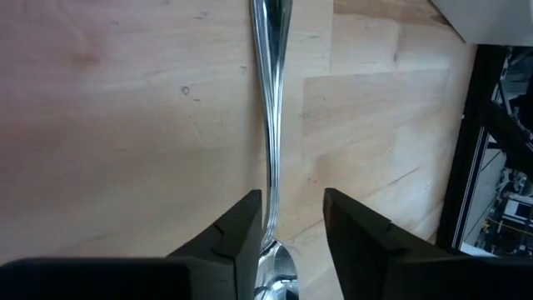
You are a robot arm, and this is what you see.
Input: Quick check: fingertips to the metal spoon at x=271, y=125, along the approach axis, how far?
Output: 1.7 cm.
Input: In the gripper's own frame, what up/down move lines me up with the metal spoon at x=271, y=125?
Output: 2.7 cm up.
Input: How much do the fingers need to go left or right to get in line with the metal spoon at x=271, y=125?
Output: 0.9 cm left.
